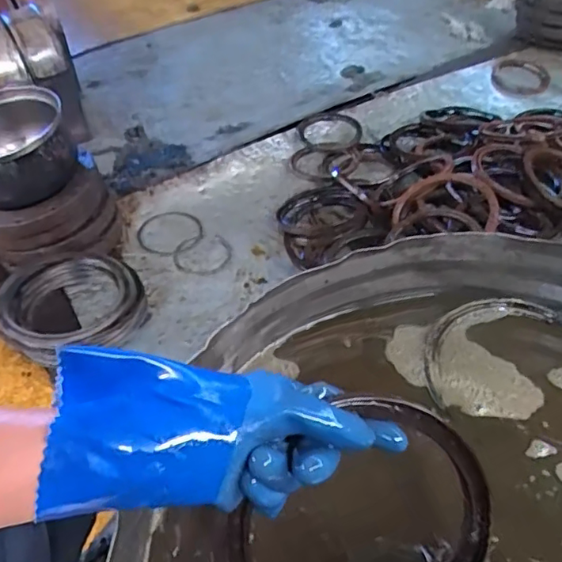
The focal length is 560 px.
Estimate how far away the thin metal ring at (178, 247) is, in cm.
108.6
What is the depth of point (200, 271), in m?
1.05
